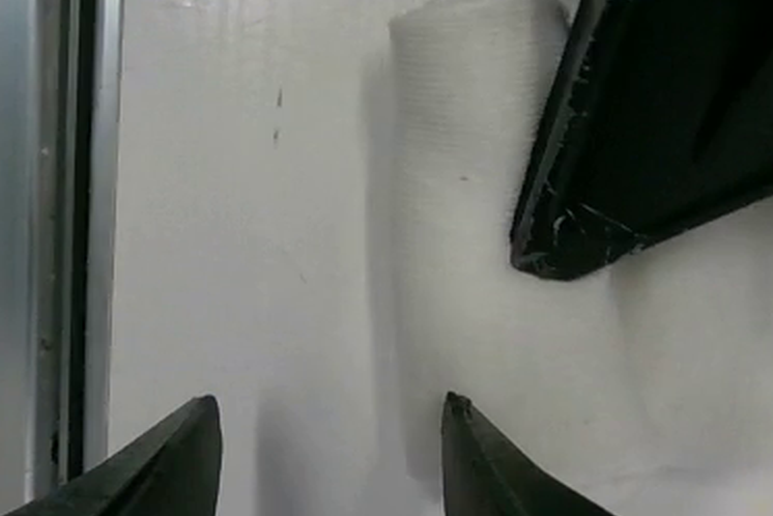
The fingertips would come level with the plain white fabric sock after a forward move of 2.5 cm.
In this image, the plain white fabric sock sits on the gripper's right.
